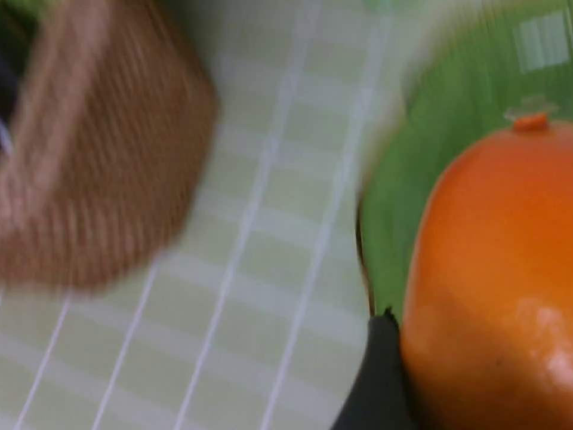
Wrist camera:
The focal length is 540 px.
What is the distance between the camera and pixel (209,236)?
Looks like 33.3 centimeters.
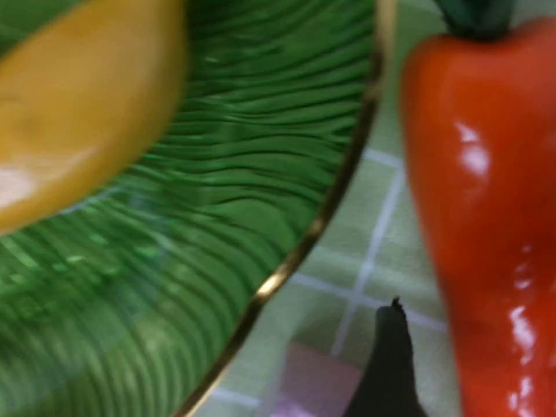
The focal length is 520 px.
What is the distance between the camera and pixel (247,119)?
Looks like 14.1 centimeters.
